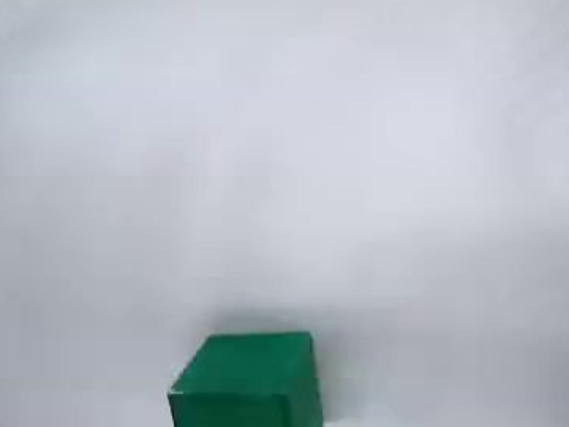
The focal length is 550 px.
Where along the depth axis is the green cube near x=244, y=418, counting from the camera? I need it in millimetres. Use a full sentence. Measured from the camera, the green cube near x=244, y=418 is 114 mm away.
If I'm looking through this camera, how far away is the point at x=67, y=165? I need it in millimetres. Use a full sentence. Measured from the camera, the point at x=67, y=165 is 139 mm away.
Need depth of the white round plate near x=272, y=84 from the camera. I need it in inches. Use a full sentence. From the viewpoint of this photo, the white round plate near x=272, y=84 is 5.1 in away.
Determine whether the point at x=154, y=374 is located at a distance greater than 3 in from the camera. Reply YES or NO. YES.
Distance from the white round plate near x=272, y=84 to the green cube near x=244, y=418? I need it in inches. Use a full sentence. The real-world distance between the green cube near x=244, y=418 and the white round plate near x=272, y=84 is approximately 3.0 in.
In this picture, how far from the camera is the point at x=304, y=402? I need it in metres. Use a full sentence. In this image, the depth of the point at x=304, y=402 is roughly 0.125 m.
